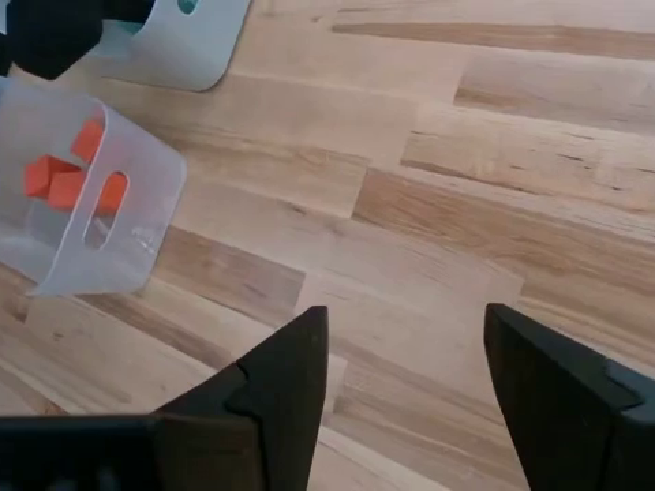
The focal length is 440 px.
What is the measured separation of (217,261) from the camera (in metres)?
0.349

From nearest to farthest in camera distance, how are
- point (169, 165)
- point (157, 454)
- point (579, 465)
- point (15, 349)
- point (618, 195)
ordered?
point (157, 454)
point (579, 465)
point (618, 195)
point (169, 165)
point (15, 349)

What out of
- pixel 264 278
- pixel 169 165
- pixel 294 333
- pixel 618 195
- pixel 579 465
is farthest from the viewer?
pixel 169 165

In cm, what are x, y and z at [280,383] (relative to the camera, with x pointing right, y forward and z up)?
(-0.7, 6.8, -2.1)

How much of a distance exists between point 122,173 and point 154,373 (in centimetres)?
15.3

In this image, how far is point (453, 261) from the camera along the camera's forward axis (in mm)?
267

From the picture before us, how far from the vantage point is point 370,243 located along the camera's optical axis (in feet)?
0.966

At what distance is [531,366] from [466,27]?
0.278 m

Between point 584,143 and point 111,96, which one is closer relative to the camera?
point 584,143

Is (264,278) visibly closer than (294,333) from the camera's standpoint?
No

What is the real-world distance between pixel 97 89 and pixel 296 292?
312 millimetres

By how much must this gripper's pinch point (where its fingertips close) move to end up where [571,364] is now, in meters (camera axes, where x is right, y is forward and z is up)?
(0.019, -0.038, -0.001)

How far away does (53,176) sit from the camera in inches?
15.64

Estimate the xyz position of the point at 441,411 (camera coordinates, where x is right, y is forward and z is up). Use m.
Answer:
(0.067, 0.254, -0.098)

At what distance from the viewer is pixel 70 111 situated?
0.468m

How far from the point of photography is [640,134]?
23.1 cm

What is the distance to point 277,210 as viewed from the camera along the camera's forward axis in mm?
333

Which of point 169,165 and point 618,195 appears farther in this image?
point 169,165

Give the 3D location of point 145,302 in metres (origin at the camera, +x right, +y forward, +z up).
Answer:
(-0.147, 0.375, -0.046)

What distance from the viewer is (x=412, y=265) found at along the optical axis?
10.95 inches

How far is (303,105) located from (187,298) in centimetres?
17.3

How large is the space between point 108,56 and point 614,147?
36.3cm

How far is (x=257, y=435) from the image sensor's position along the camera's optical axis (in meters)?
0.058

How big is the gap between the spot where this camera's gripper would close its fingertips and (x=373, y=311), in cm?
17.9

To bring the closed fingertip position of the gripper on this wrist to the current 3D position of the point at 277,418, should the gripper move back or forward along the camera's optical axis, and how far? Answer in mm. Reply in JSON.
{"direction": "back", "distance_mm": 42}

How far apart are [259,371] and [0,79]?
592 mm

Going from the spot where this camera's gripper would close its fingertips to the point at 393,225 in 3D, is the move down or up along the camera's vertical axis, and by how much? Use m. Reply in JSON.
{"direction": "up", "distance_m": 0.032}
